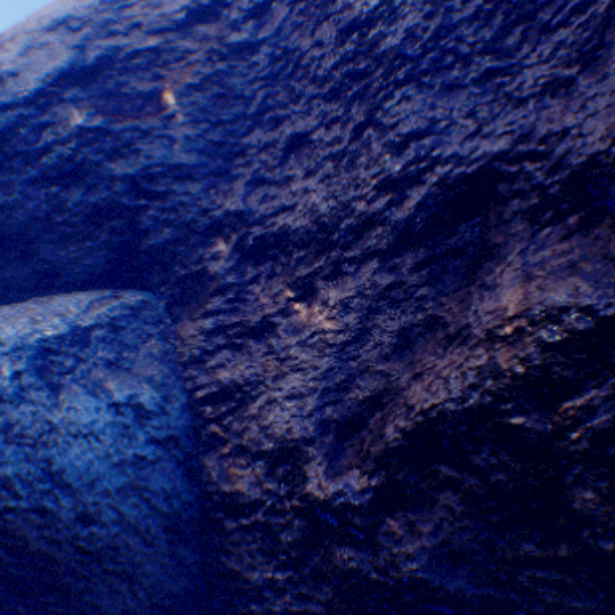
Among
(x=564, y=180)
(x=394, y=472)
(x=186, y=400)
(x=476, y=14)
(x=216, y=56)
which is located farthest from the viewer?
(x=216, y=56)

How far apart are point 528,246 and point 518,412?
72cm

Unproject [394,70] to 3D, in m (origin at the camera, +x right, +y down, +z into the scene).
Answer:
(0.47, -1.24, 3.42)

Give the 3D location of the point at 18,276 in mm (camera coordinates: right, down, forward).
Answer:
(-1863, -191, 4251)

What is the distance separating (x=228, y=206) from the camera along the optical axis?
395 cm

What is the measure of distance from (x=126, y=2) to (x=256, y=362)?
8.36 feet

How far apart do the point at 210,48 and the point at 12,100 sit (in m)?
1.27

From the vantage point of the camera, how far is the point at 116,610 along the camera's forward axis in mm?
3430

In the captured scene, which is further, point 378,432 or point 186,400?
point 186,400

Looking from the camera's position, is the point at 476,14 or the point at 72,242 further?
the point at 72,242

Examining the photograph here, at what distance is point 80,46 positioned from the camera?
4140 mm

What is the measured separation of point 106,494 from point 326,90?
8.32 feet

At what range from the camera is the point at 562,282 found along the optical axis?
2.53 m

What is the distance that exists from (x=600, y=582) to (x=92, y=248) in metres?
3.35

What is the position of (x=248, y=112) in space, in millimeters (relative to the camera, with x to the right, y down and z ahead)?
(-354, -1189, 4012)

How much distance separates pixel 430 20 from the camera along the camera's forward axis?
3.36 m

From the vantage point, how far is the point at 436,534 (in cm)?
279

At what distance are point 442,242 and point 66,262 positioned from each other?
2413mm

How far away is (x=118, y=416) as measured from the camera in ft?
11.4

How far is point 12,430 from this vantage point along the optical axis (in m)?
3.24

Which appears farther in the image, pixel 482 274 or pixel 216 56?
pixel 216 56

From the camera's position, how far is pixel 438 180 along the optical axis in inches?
123

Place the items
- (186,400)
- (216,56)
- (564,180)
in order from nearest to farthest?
(564,180) → (186,400) → (216,56)
